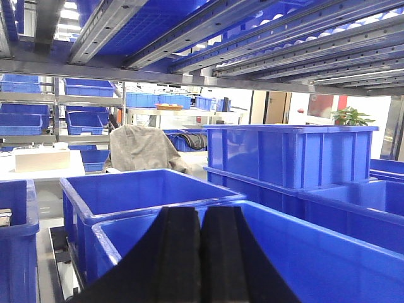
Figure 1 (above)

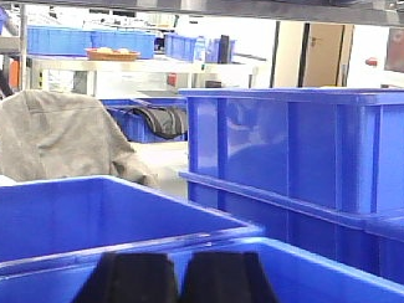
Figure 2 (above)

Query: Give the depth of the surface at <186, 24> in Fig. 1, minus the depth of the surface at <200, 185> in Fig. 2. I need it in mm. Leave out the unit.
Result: -492
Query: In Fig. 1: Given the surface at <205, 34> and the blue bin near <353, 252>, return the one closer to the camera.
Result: blue bin near <353, 252>
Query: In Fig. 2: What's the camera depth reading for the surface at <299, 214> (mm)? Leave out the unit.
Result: 853
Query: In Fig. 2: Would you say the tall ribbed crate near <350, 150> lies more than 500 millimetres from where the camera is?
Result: yes
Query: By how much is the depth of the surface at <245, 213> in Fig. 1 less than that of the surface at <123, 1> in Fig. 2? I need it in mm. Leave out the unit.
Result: 241
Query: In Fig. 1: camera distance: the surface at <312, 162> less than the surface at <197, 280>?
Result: no
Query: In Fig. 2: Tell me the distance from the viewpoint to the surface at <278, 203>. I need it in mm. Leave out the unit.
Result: 880
